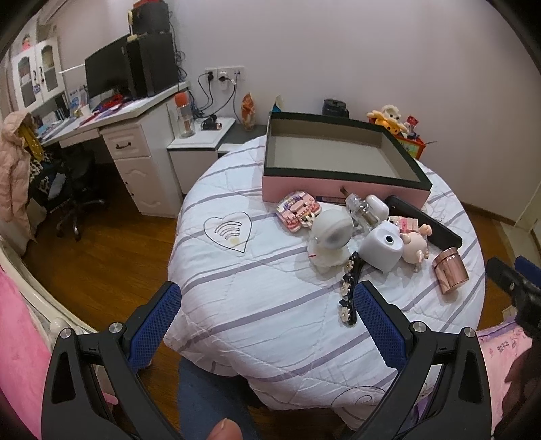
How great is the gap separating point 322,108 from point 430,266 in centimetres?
107.7

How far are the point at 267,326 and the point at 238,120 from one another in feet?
4.301

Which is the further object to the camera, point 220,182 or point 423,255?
point 220,182

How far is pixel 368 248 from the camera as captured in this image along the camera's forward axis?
22.2 centimetres

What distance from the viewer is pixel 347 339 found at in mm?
176

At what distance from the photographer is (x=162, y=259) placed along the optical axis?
1.072 meters

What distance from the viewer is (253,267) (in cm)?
23.6

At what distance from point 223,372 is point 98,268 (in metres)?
1.235

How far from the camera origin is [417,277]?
217mm

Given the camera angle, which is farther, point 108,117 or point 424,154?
point 424,154

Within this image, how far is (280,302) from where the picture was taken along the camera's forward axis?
208 millimetres

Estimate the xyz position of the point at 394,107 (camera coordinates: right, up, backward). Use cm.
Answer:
(66.7, 59.6, -80.7)

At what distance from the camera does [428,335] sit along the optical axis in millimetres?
54

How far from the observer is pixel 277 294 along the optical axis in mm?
214

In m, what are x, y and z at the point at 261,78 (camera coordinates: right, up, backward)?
(-0.022, 0.842, -1.010)

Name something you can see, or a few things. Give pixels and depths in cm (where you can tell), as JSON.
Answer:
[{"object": "round table", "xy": [271, 331], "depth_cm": 18.7}, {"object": "box", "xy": [340, 168]}]

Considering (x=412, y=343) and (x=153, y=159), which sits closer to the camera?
(x=412, y=343)

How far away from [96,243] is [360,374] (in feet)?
5.310
